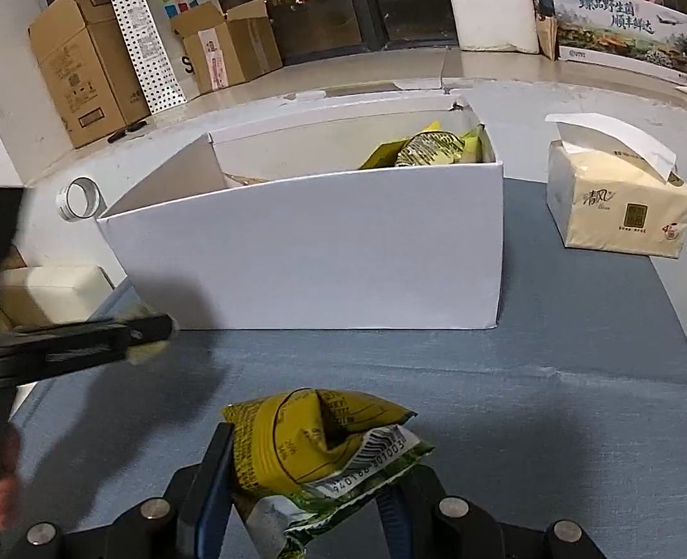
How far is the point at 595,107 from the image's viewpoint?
34.4 centimetres

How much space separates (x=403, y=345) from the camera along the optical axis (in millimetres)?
259

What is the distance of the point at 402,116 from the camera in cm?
36.6

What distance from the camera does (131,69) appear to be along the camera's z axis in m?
0.708

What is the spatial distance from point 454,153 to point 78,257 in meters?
0.883

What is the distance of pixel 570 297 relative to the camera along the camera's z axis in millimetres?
266

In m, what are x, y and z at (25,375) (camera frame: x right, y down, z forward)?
(-0.132, 0.036, 0.120)

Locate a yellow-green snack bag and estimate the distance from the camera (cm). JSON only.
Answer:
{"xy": [327, 447], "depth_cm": 9.1}

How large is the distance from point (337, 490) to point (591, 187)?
308mm

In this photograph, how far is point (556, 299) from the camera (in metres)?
0.268

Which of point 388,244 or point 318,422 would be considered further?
point 388,244

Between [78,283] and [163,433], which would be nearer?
[163,433]

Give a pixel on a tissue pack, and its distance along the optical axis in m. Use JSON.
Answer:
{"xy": [620, 199], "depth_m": 0.267}

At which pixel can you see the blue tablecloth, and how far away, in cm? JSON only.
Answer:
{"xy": [531, 435], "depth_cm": 18.8}

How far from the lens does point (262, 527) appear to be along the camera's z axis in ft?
0.265

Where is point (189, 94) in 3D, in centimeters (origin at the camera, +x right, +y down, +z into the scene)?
(-32.9, -42.9, 76.3)

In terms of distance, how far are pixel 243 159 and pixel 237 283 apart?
21.3cm

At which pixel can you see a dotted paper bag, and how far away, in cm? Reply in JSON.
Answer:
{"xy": [155, 27], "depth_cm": 64.3}

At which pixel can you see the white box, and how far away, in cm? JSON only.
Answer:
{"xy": [321, 269], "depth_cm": 24.9}

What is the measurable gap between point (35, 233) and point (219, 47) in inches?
25.56

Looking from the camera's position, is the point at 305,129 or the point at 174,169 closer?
the point at 174,169

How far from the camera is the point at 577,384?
20.7 centimetres
